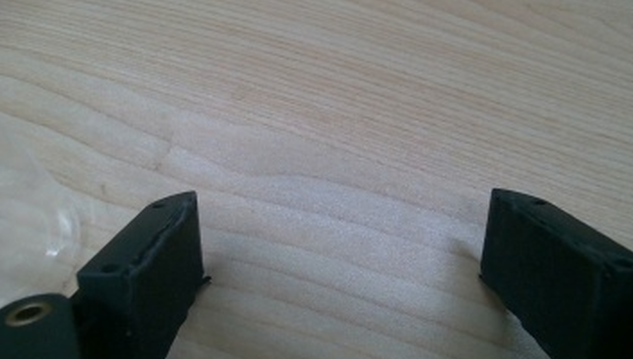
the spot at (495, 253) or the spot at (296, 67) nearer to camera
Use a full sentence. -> Between the spot at (495, 253) and the spot at (296, 67), the one more in the foreground is the spot at (495, 253).
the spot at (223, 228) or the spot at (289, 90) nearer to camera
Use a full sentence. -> Between the spot at (223, 228) and the spot at (289, 90), the one more in the foreground is the spot at (223, 228).
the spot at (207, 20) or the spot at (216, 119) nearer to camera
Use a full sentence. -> Between the spot at (207, 20) and the spot at (216, 119), the one more in the foreground is the spot at (216, 119).
